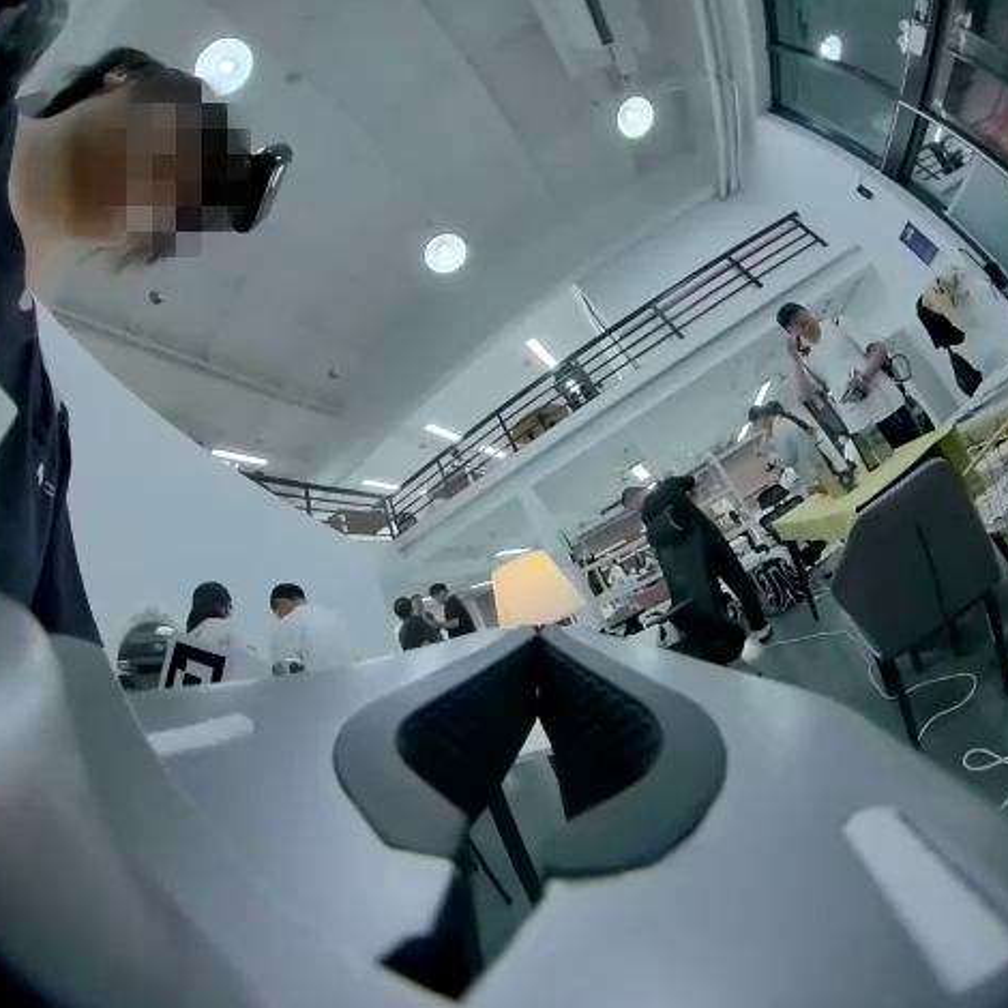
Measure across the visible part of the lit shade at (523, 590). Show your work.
Real span ≈ 17.3 cm
Endpoints: (495, 597), (570, 581)
Apparent span = √((570 − 495)² + (597 − 581)²) = 77 px
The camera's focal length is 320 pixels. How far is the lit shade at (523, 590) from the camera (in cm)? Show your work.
Distance = focal length × real span ÷ apparent span = 320 × 17.3 ÷ 77 = 71.9 cm
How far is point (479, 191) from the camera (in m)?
3.611
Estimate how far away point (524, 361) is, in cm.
630.6
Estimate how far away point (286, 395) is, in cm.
472.6
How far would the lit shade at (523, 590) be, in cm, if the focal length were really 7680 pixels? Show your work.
Distance = focal length × real span ÷ apparent span = 7680 × 17.3 ÷ 77 = 1725.5 cm
